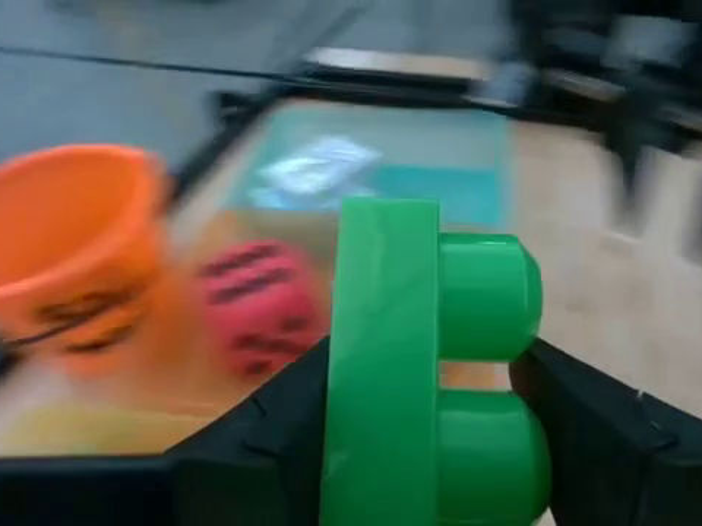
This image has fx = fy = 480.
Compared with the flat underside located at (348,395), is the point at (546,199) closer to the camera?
no

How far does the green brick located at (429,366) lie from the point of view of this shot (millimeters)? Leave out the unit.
75

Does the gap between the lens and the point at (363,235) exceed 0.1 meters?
no

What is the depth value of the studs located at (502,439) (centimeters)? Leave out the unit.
7.8

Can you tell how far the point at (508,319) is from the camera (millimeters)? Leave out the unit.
81

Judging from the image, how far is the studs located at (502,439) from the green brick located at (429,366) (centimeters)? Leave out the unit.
1.9

